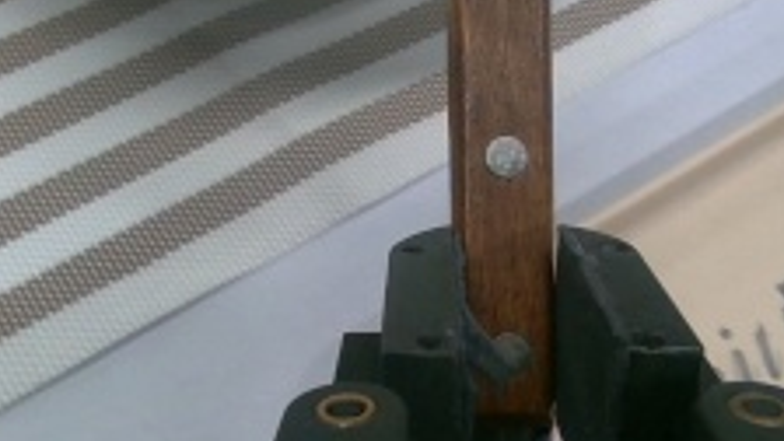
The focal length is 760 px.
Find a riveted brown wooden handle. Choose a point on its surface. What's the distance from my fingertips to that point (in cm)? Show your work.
Where the fingertips would meet: at (498, 297), depth ≈ 11.2 cm
Riveted brown wooden handle: at (495, 75), depth ≈ 9.6 cm
Forward = object depth - fingertip depth = 9.6 - 11.2 = -1.6 cm
Right of the fingertips ≈ -0.2 cm
Down from the fingertips ≈ -2.8 cm
Total distance = √(forward² + right² + down²) = √((-1.6)² + (-0.2)² + (-2.8)²) = 3.2 cm
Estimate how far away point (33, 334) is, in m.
0.177
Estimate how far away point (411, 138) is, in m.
0.205
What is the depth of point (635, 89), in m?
0.219
